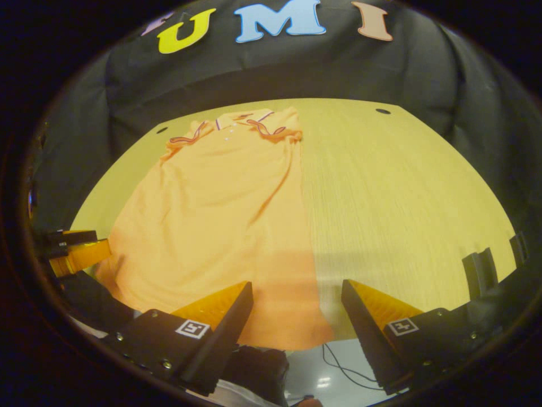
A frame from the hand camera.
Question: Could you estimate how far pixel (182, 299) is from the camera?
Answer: 16 centimeters from the camera.

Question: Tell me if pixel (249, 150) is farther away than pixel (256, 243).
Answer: yes

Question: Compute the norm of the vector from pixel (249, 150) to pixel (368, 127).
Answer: Just about 31 centimeters.

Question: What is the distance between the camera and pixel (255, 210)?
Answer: 23 centimeters, roughly.

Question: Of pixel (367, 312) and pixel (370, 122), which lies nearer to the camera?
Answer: Going with pixel (367, 312).

